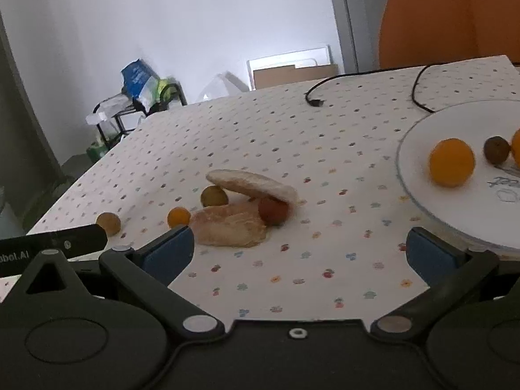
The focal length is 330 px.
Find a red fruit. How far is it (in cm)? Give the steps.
Location: (273, 210)
Edges: (258, 211), (289, 211)
Apparent size = 289 − 258 = 31 px
Physical size ≈ 2.6 cm
Distance = focal length × physical size ÷ apparent size = 330 × 2.6 ÷ 31 = 27.7 cm
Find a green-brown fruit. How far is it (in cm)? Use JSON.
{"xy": [213, 196], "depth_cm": 29.7}
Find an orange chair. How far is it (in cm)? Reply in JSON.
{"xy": [473, 18], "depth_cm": 65.5}
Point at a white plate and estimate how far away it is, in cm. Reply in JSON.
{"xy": [511, 229], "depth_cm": 20.1}
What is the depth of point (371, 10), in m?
1.570
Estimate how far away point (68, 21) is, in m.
1.784
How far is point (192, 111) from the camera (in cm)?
59.6
